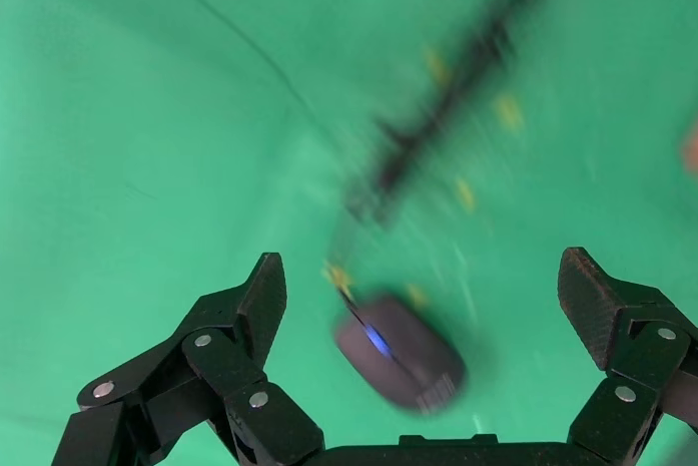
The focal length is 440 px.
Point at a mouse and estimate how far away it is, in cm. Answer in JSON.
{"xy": [402, 350], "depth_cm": 31.9}
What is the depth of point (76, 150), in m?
0.221
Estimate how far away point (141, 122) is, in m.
0.223
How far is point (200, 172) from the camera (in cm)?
23.8
